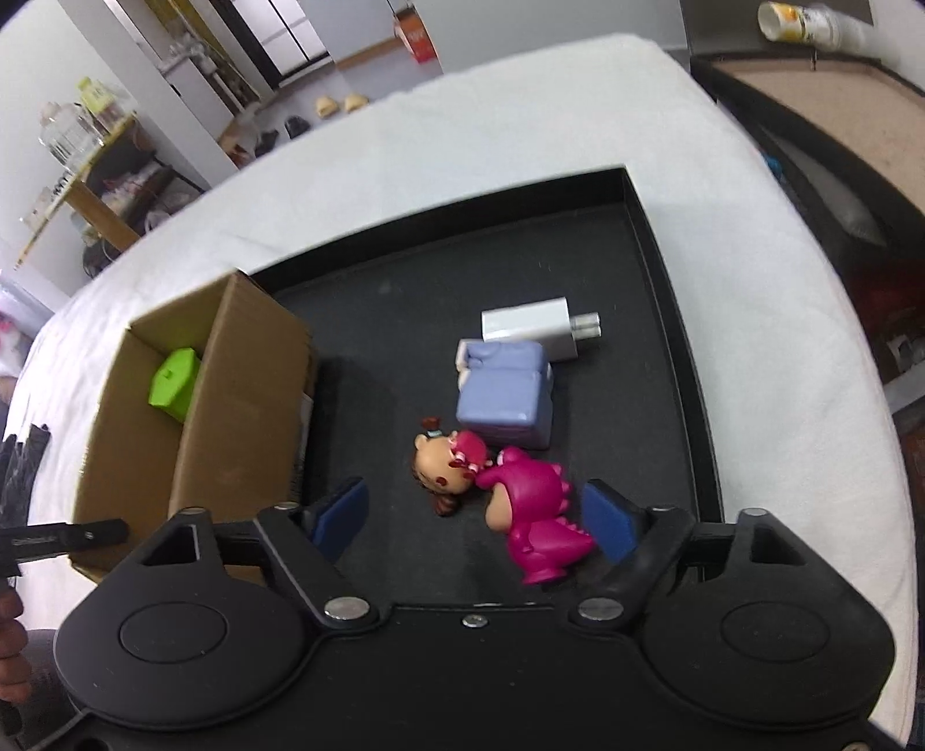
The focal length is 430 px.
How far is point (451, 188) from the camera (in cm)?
34.8
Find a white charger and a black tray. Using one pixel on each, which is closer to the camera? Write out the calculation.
White charger: at (534, 332), depth ≈ 21.0 cm
Black tray: at (636, 298), depth ≈ 23.5 cm
Comparison: 21.0 < 23.5
Closer: white charger
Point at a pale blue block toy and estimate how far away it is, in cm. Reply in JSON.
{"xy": [509, 393], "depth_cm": 19.1}
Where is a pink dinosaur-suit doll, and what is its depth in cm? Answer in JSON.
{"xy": [532, 513], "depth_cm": 17.9}
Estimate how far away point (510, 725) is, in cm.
3.6
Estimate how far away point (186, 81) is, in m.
1.751
